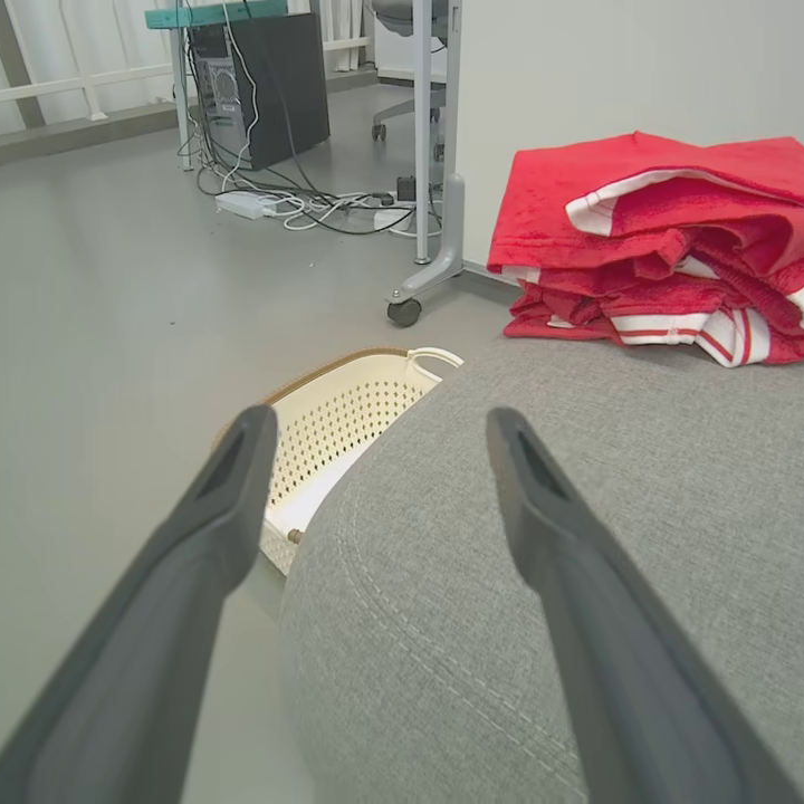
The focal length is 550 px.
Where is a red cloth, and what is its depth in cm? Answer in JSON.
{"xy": [714, 247], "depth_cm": 28.8}
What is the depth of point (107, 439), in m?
0.871
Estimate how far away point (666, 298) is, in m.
0.304
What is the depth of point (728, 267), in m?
0.297
